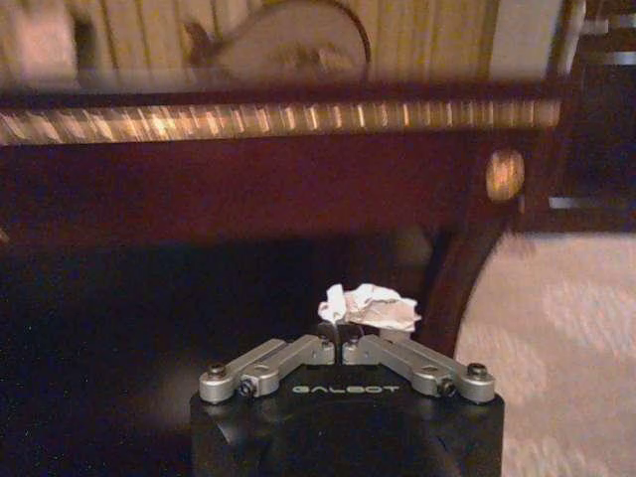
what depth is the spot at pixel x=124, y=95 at 0.358 m
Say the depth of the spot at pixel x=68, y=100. 0.351 m
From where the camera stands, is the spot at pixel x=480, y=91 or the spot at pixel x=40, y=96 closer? the spot at pixel x=40, y=96
